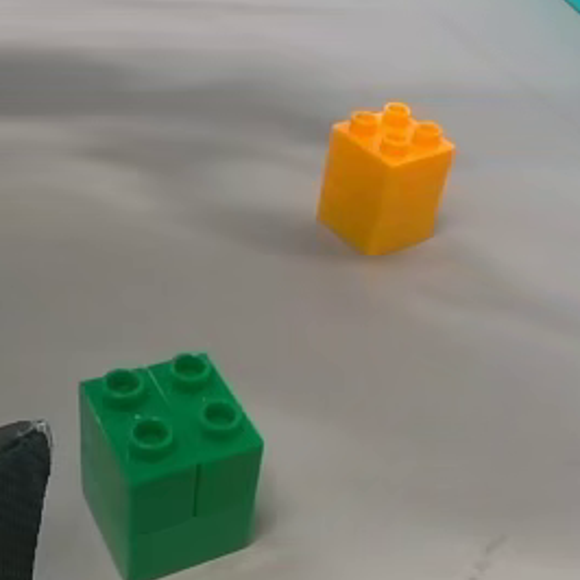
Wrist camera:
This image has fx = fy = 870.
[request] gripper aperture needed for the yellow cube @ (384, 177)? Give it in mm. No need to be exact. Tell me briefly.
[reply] A gripper closing on the yellow cube @ (384, 177) needs an opening of about 39 millimeters.
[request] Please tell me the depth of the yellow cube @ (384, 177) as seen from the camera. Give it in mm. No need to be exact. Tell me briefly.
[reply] The camera is separated from the yellow cube @ (384, 177) by 264 millimeters.
